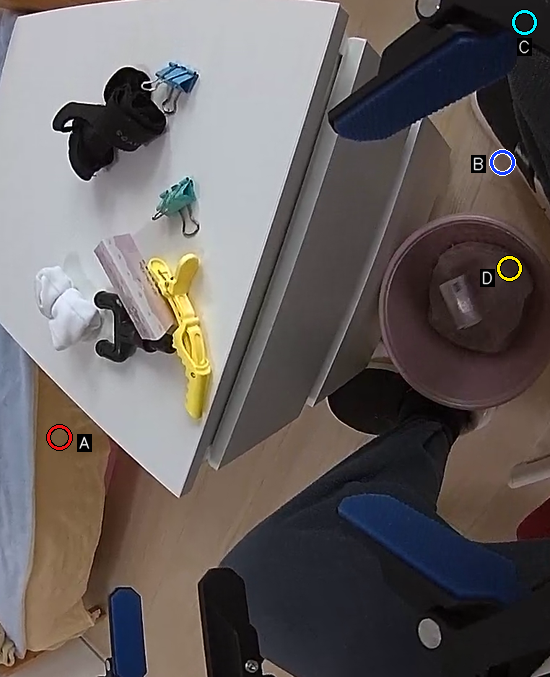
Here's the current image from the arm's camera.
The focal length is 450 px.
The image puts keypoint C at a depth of 4.7 cm.
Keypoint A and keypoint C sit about 86.1 cm from each other.
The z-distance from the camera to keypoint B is 56.1 cm.
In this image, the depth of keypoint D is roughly 56.3 cm.
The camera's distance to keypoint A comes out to 74.8 cm.
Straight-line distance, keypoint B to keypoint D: 15.7 cm.
